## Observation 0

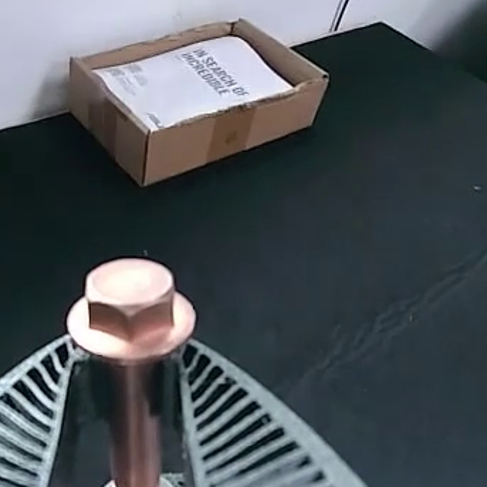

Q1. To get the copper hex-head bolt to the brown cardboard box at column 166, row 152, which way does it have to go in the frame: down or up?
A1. up

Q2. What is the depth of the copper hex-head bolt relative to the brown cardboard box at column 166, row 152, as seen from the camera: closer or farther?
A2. closer

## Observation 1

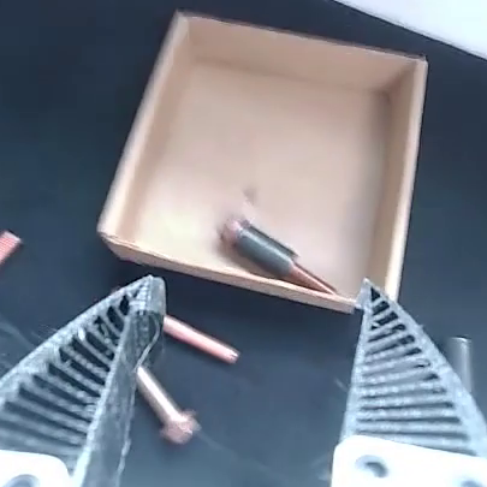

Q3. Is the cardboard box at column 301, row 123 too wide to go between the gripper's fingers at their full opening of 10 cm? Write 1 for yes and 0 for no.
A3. 1

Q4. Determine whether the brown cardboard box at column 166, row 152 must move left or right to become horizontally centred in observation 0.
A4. right

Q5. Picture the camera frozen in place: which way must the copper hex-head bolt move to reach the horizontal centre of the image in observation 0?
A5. right

